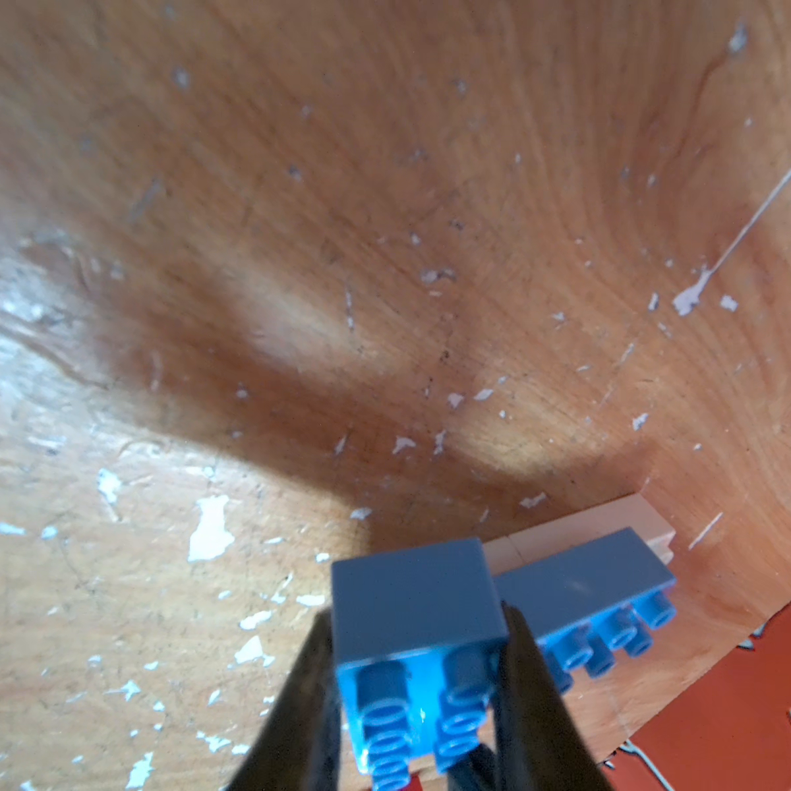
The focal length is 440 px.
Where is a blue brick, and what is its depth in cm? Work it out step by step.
Location: (419, 621)
Opposite edges: (338, 680), (498, 651)
Span in pixels = √((498 - 338)² + (680 - 651)²) = 163 px
True span ≈ 3.0 cm
Distance = focal length × true span / span in pixels = 440 × 3.0 / 163 = 8.1 cm
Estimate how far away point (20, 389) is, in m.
0.070
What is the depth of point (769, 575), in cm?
36.1
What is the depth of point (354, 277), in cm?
8.3
